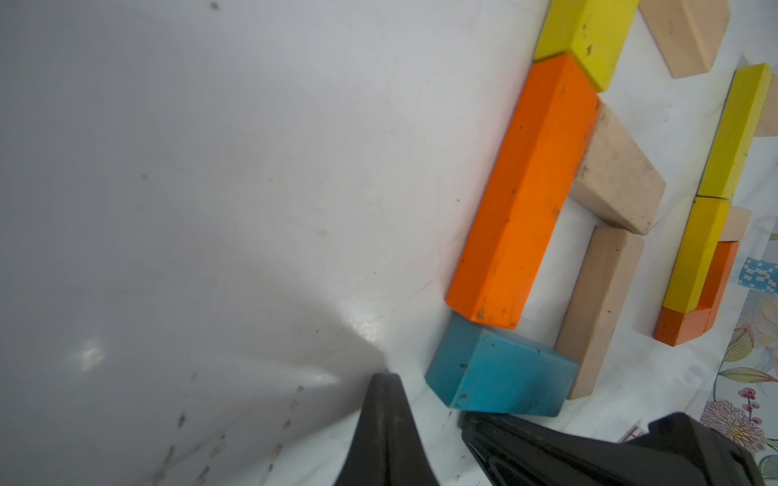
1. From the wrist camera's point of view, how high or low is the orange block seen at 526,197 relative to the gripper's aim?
up by 58 millimeters
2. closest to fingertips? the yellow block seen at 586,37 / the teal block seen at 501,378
the teal block
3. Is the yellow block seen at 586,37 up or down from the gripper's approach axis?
up
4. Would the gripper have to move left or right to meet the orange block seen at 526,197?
right
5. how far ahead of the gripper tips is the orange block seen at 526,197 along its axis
25 millimeters
